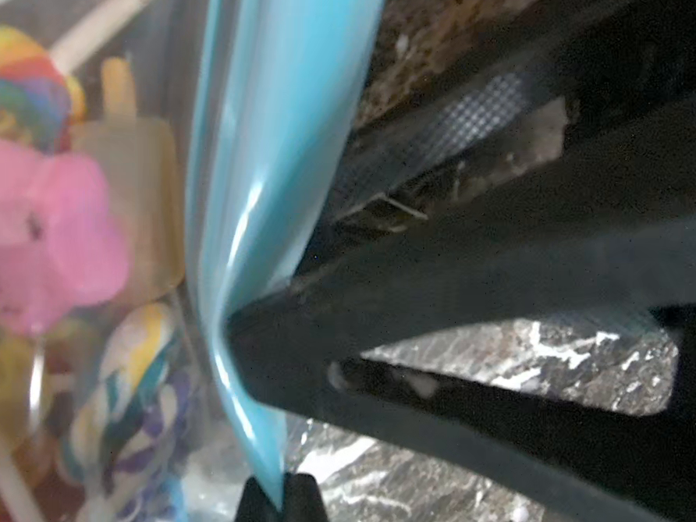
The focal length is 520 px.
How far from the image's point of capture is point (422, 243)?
65 millimetres

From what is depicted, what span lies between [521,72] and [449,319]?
0.129 ft

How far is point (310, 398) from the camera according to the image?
8.1cm

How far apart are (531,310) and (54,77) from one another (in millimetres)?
64

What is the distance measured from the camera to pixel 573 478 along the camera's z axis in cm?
7.8

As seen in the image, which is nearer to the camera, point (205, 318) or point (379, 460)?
point (205, 318)

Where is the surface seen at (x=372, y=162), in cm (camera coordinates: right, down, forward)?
(0.3, -1.5, 8.7)

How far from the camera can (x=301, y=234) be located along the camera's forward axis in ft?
0.267

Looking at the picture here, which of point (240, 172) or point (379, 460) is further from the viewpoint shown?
point (379, 460)

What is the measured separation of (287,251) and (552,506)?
0.164 ft

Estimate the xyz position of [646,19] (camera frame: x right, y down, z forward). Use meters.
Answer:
(0.042, -0.033, 0.079)

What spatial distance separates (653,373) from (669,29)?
15.4cm

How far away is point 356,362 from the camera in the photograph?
80 mm

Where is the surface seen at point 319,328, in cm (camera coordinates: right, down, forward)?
(-0.4, 0.8, 7.2)

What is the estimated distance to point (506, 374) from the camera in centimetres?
15.8

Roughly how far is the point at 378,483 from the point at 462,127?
9.4 cm

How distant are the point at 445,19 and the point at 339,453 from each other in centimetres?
9.5

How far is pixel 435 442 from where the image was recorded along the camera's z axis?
3.19 inches

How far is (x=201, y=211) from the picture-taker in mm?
72

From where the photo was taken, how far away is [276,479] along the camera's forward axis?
0.088 metres
